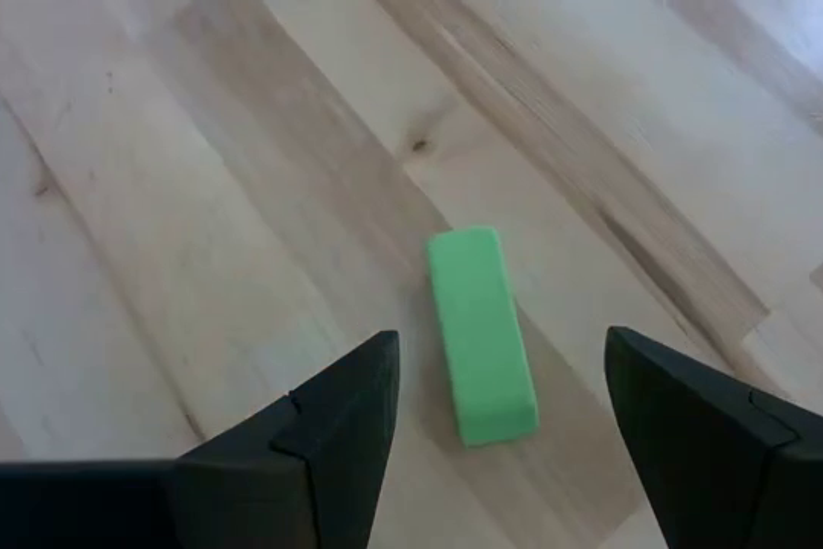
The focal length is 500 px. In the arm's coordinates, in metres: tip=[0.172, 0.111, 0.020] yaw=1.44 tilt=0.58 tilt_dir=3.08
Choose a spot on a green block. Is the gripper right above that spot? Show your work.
Green block: at (480, 336)
Spot straight below the gripper: (506, 361)
Gap right in the picture ≈ -0.008 m
Gap up in the picture ≈ 0.007 m
Picture right, in the arm's axes = (cos(yaw), sin(yaw)) = (cos(1.44), sin(1.44)) = (0.130, 0.991)
Picture up, in the arm's axes = (-sin(yaw), cos(yaw)) = (-0.991, 0.130)
Move = gap right · picture right + gap up · picture up = -0.008 · (0.130, 0.991) + 0.007 · (-0.991, 0.130) = (-0.008, -0.007) m
Target = tip + move = (0.172, 0.111) + (-0.008, -0.007) = (0.164, 0.104) m
Length of the move = √((-0.008)² + (-0.007)²) = 0.011 m
Lined up (within 0.02 m)? 0.011 < 0.02, so yes
